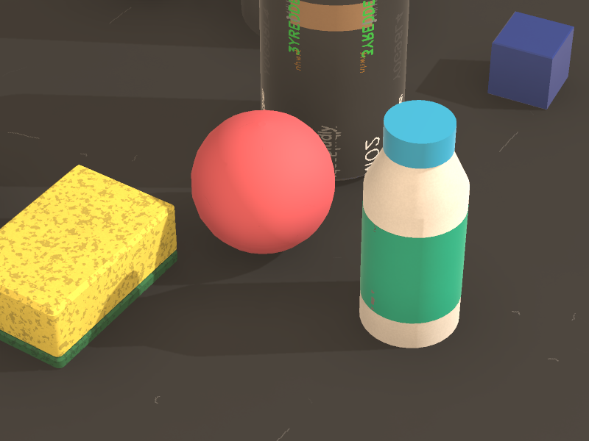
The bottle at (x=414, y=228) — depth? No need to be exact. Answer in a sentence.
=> The camera is separated from the bottle at (x=414, y=228) by 29 inches.
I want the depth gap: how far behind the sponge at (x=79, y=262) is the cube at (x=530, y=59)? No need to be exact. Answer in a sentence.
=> The front-to-back separation from the sponge at (x=79, y=262) back to the cube at (x=530, y=59) is 5 inches.
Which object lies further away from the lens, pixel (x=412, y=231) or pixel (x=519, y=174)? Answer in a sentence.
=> Of pixel (x=412, y=231) and pixel (x=519, y=174), the one farther from the camera is pixel (x=519, y=174).
